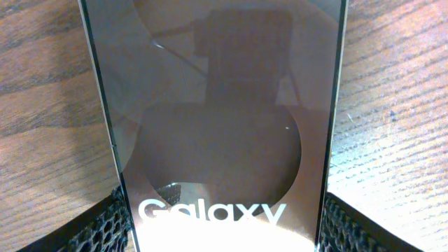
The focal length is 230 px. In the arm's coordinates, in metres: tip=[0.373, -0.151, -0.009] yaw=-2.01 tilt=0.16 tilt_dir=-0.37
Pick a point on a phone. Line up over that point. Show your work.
Phone: pixel (218, 69)
Going straight down, the gripper lands at: (223, 206)
Gap right in the image ~ -0.002 m
Gap up in the image ~ 0.056 m
Image right, in the arm's axes = (cos(yaw), sin(yaw)) = (cos(-2.01), sin(-2.01)) = (-0.425, -0.905)
Image up, in the arm's axes = (-sin(yaw), cos(yaw)) = (0.905, -0.425)
Move = gap right * image right + gap up * image up = -0.002 * (-0.425, -0.905) + 0.056 * (0.905, -0.425) = (0.052, -0.022) m
Target = tip + move = (0.373, -0.151) + (0.052, -0.022) = (0.425, -0.173) m
Distance to move = sqrt(0.052**2 + (-0.022)**2) = 0.056 m
Already lined up (within 0.02 m)? 0.056 >= 0.02, so no
